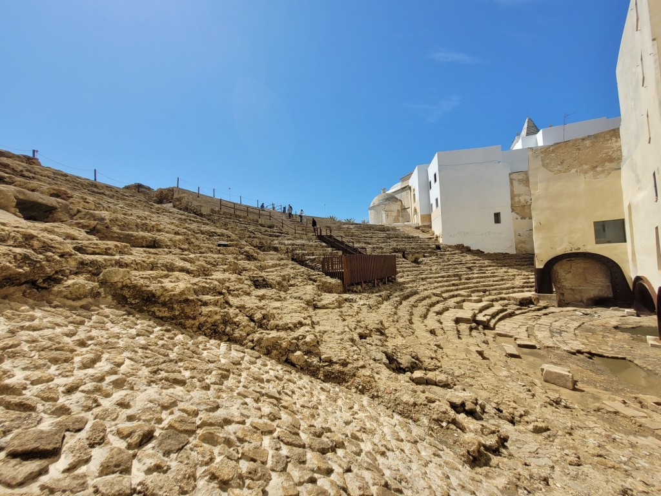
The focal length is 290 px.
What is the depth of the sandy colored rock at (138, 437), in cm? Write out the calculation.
Opposite edges: (117, 434), (155, 427)
Physical size ≈ 28.9 cm
Size in pixels = √((155 - 117)² + (434 - 427)²) = 39 px
Depth = focal length × physical size / size in pixels = 290 × 28.9 / 39 = 214.9 cm
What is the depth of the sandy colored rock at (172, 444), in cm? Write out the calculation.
Opposite edges: (156, 442), (188, 442)
Physical size ≈ 24.6 cm
Size in pixels = 188 - 156 = 32 px
Depth = focal length × physical size / size in pixels = 290 × 24.6 / 32 = 222.9 cm
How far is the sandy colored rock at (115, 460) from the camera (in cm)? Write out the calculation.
Opposite edges: (100, 464), (132, 464)
Physical size ≈ 20.7 cm
Size in pixels = 132 - 100 = 32 px
Depth = focal length × physical size / size in pixels = 290 × 20.7 / 32 = 187.6 cm
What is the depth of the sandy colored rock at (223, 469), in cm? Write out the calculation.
Opposite edges: (208, 473), (241, 473)
Physical size ≈ 24.1 cm
Size in pixels = 241 - 208 = 33 px
Depth = focal length × physical size / size in pixels = 290 × 24.1 / 33 = 211.8 cm
